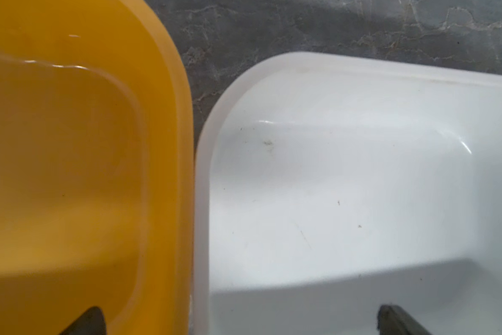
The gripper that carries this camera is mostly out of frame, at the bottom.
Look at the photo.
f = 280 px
**depth of the yellow plastic tray at <10, 116>
Round it. Tell me briefly.**
0.13 m, roughly.

**What's the along-axis gap between the gripper tips and the white oblong plastic tray at <397, 183>? Round it. Tell me briefly.**
0.12 m more.

**how much to move the arm left or right and up or down so it lines up with the yellow plastic tray at <10, 116>
Round it. Reply in plain English.**
Needs 0.11 m to the left and 0.05 m up to point at the yellow plastic tray at <10, 116>.

**How big is the sideways gap from the hand to the white oblong plastic tray at <397, 183>, and which way? Round it. Tell me briefly.**
Looks like 0.12 m to the right.

